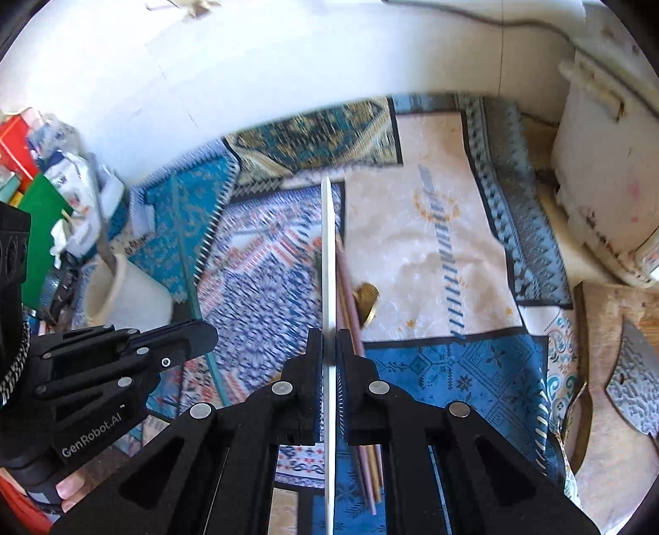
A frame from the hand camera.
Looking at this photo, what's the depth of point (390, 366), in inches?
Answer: 7.8 inches
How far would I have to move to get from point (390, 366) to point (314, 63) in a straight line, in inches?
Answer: 13.2 inches
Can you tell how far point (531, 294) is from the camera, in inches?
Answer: 7.3 inches
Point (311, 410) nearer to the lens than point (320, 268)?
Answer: yes
